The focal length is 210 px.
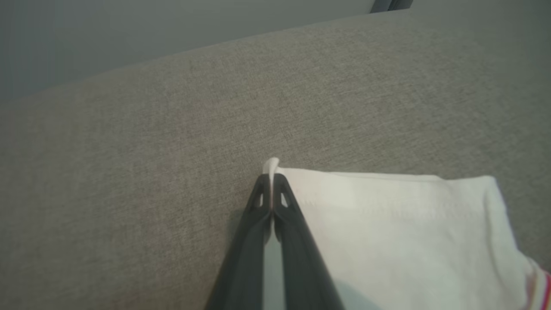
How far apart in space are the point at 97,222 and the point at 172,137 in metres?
0.053

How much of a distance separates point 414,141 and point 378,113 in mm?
27

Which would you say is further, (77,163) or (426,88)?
(426,88)

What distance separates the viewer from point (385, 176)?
0.115m

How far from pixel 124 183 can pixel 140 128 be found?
0.104ft

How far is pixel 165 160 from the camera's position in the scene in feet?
0.357

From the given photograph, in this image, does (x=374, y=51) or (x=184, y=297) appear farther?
(x=374, y=51)

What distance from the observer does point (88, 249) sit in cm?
9.0

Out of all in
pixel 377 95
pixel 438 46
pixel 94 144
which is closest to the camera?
pixel 94 144

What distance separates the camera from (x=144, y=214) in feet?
0.321

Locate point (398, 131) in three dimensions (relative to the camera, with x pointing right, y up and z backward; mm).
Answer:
(74, 20, -126)

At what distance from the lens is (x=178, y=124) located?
0.386ft

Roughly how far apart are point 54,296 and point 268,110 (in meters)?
0.133

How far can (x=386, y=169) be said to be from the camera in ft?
0.381

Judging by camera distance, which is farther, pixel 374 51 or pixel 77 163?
pixel 374 51

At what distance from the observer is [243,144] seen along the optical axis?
11.5 cm

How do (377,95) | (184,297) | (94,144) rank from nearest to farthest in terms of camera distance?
(184,297) → (94,144) → (377,95)

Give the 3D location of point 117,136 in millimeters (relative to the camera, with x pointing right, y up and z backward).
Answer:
(-86, 16, -112)

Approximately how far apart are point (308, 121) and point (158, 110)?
88 millimetres

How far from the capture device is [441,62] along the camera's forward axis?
6.03 inches

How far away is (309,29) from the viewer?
160mm

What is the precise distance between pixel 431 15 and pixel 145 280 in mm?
282

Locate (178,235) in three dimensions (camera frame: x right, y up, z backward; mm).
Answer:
(-45, -32, -95)
